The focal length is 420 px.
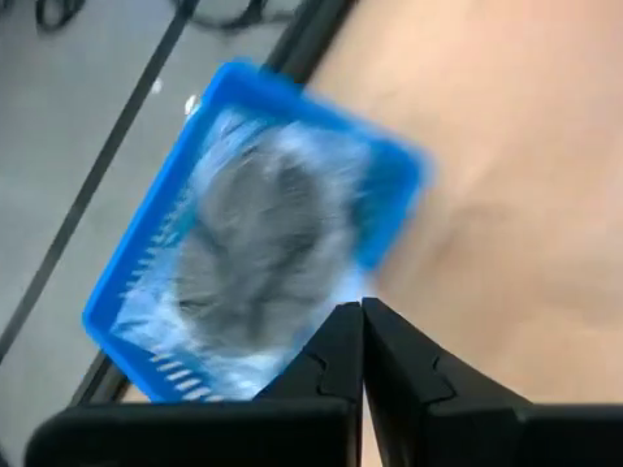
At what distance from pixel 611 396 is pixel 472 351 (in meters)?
0.053

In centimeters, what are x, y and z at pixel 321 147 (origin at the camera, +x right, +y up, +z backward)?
(0.4, 3.4, -16.7)

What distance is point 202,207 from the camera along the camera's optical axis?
187mm

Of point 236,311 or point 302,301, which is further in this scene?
point 236,311

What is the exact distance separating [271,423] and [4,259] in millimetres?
1962

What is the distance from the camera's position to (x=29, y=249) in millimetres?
1558

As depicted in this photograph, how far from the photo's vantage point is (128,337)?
0.207m

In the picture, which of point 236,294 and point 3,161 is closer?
point 236,294

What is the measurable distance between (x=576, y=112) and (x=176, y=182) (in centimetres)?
17.8

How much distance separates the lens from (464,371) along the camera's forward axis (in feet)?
0.223

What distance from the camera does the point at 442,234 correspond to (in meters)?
0.193

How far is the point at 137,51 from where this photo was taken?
4.796ft

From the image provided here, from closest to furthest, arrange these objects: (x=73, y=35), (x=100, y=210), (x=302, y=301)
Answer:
(x=302, y=301), (x=100, y=210), (x=73, y=35)

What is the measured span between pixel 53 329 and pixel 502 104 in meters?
1.615

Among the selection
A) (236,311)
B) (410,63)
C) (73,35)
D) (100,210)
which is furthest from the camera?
(73,35)

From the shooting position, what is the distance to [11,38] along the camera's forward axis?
1.785 m

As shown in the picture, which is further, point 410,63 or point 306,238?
point 410,63

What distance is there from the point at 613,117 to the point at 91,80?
1731mm

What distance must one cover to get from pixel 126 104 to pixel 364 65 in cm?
142.0

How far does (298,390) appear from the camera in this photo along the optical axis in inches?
2.42

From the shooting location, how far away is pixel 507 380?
175 mm

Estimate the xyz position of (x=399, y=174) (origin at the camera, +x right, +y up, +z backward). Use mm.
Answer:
(33, 22, -156)

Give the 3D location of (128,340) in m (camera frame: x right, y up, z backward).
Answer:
(-0.090, -0.053, -0.207)
